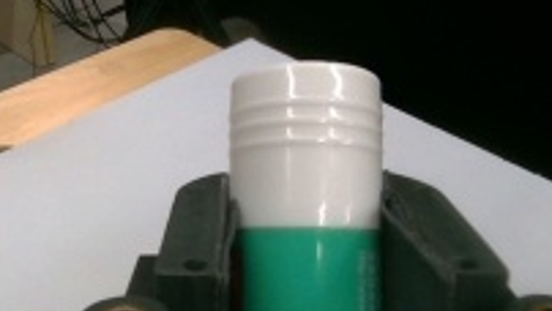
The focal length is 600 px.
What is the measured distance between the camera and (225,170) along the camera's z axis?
0.401 meters

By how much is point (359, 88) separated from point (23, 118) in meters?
0.427

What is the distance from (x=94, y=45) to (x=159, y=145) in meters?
1.363

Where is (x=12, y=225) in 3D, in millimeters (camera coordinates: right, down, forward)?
(-155, 41, 338)

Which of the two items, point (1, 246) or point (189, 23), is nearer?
point (1, 246)

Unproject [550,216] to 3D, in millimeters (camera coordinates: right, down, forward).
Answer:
(179, 41, 398)

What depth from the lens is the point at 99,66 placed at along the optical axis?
0.532 metres

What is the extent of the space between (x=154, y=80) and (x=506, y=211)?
305 millimetres

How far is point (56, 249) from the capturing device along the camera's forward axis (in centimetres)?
32.7

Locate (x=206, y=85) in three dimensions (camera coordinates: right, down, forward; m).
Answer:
(-0.057, -0.056, 0.483)

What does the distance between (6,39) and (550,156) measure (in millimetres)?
1432

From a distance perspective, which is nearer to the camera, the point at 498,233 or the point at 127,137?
the point at 498,233

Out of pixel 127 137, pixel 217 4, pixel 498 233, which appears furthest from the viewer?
pixel 217 4

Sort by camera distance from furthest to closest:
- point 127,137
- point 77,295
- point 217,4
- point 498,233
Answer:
point 217,4 > point 127,137 > point 498,233 > point 77,295

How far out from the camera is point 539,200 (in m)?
0.411

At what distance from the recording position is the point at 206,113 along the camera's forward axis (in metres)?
0.452

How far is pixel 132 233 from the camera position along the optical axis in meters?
0.345

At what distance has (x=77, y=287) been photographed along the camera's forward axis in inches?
12.14

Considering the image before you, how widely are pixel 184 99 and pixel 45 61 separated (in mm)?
1291

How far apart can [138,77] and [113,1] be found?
4.663 feet

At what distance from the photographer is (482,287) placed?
0.069 metres

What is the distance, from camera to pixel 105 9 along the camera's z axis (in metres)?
1.782
